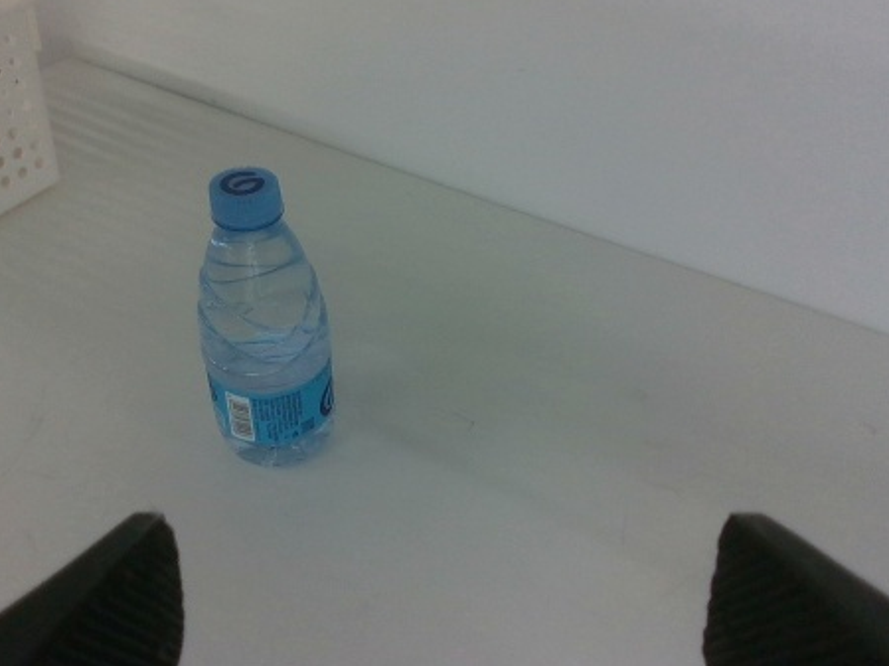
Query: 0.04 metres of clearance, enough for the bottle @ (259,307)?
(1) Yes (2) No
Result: 2
